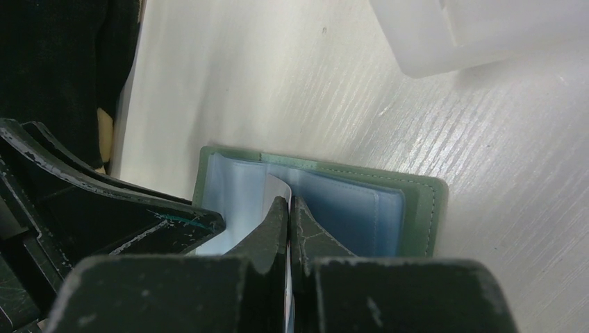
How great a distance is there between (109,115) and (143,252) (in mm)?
233

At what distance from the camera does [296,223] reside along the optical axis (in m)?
0.10

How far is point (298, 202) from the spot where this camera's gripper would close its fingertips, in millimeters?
19

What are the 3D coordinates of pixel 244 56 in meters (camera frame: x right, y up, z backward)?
(-0.029, 0.068, -0.182)

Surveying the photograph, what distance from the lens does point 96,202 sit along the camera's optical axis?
0.15 m

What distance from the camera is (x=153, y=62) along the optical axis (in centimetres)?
26.8

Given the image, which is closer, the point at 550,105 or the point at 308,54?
the point at 550,105

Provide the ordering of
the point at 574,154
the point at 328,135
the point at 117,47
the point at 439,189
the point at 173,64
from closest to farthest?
the point at 574,154 < the point at 439,189 < the point at 328,135 < the point at 173,64 < the point at 117,47

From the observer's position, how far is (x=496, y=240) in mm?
100

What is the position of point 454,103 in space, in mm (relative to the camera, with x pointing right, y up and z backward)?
(57, 23, -106)

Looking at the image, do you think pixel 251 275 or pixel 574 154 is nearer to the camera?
pixel 251 275

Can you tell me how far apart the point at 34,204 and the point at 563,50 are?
0.20 m

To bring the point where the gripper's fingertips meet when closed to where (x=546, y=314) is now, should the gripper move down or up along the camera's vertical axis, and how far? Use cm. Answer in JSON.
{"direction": "down", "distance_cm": 2.9}

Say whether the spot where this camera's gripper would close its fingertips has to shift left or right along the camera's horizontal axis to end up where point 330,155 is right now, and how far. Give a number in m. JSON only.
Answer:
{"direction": "right", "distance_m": 0.019}

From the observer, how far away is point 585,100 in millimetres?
84

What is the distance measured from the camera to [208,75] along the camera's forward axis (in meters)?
0.21

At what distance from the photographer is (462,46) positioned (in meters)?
0.07

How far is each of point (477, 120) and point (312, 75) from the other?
0.251 feet

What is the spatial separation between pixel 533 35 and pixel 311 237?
0.08 m

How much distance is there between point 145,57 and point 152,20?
1.32 inches

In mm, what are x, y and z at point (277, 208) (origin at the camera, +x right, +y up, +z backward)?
(-6, -16, -121)

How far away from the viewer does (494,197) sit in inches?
3.91

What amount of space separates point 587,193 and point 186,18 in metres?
0.25

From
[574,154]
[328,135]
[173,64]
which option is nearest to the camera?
[574,154]

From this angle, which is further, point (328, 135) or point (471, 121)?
point (328, 135)

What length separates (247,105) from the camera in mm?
183

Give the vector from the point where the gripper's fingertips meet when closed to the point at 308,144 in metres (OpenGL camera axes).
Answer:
(0.010, 0.028, -0.003)
